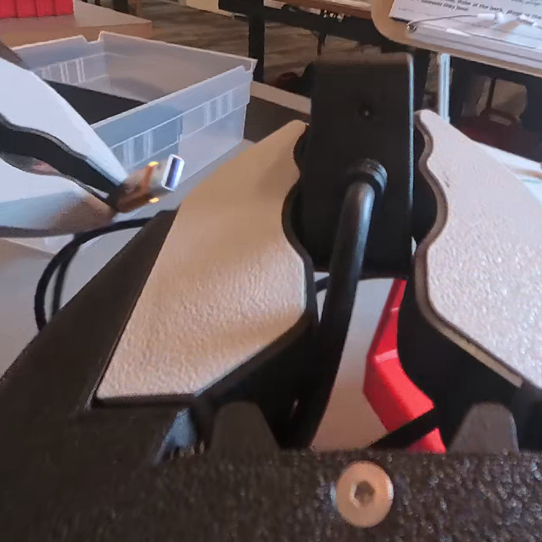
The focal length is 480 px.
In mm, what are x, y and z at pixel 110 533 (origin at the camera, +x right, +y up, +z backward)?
(-14, -23, -58)

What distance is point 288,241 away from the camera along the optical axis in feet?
0.291

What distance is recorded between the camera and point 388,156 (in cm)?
8.9

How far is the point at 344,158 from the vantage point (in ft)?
0.300

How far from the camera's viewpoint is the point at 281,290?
8.1cm

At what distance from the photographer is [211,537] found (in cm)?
5.6

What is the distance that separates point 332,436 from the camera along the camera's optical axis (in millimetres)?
281

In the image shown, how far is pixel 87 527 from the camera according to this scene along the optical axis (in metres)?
0.059

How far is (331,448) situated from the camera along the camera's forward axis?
0.277 m

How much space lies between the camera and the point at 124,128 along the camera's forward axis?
15.24 inches
